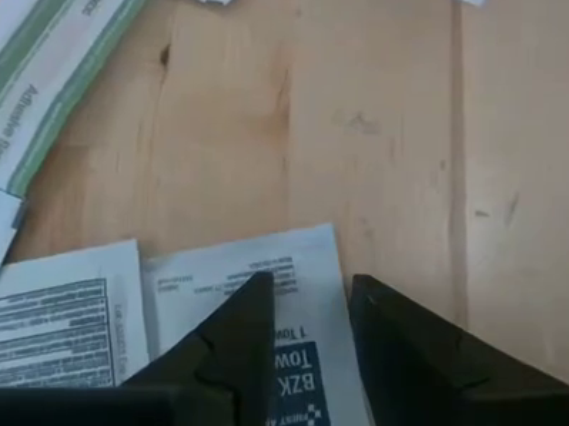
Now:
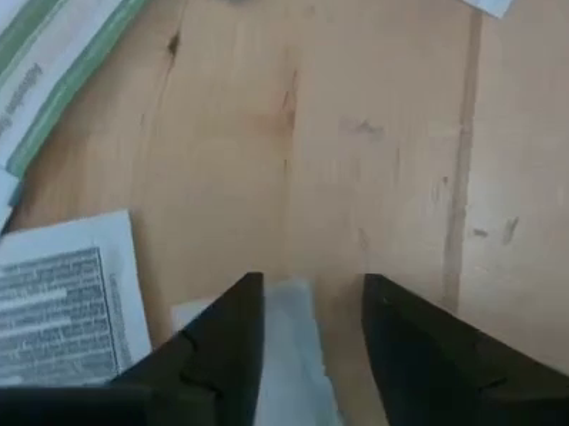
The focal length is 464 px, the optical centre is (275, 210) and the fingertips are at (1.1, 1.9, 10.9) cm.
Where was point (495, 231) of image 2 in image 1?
[496, 212]
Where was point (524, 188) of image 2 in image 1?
[521, 163]
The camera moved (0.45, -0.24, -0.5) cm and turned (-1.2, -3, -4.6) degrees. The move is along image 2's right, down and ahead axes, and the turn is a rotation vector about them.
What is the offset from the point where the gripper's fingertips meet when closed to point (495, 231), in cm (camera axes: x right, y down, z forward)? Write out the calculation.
In image 1: (496, 212)
Lens distortion: small
Corrected for the turn = (496, 212) rotated by (1.2, 3, 4.6) degrees = (526, 221)
Disparity in x = 526 - 495 = 31 px
Pixels from centre = 526 - 275 = 251 px
Depth = (focal length * move right - pixels from centre * move ahead) / disparity = (464 * 0.45 - 251 * (-0.5)) / 31 = (208.8 - (-125.5)) / 31 = 334.3 / 31 = 10.8 cm
Right of the camera = (x - centre x) * depth / focal length = (495 - 275) * 10.8 / 464 = 5.1 cm
Down from the camera = (y - centre y) * depth / focal length = (231 - 210) * 10.8 / 464 = 0.5 cm
Offset = (right, down, depth) - fingertips = (5.1, 0.5, 10.8) - (1.1, 1.9, 10.9) = (4.0, -1.4, -0.1) cm
Would closing now pinch that exact spot? maybe
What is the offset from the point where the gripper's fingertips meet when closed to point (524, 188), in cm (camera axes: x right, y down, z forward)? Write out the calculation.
In image 1: (521, 163)
Lens distortion: small
Corrected for the turn = (521, 163) rotated by (1.2, 3, 4.6) degrees = (557, 173)
Disparity in x = 557 - 524 = 33 px
Pixels from centre = 557 - 275 = 282 px
Depth = (focal length * move right - pixels from centre * move ahead) / disparity = (464 * 0.45 - 282 * (-0.5)) / 33 = (208.8 - (-141)) / 33 = 349.8 / 33 = 10.6 cm
Right of the camera = (x - centre x) * depth / focal length = (524 - 275) * 10.6 / 464 = 5.7 cm
Down from the camera = (y - centre y) * depth / focal length = (188 - 210) * 10.6 / 464 = -0.5 cm
Offset = (right, down, depth) - fingertips = (5.7, -0.5, 10.6) - (1.1, 1.9, 10.9) = (4.6, -2.4, -0.3) cm
Would closing now pinch that exact spot? no
